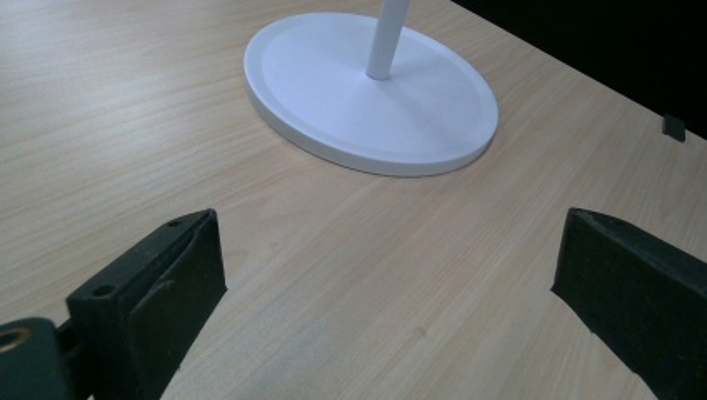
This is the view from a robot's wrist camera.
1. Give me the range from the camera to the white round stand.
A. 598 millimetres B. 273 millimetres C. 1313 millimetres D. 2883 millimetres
B
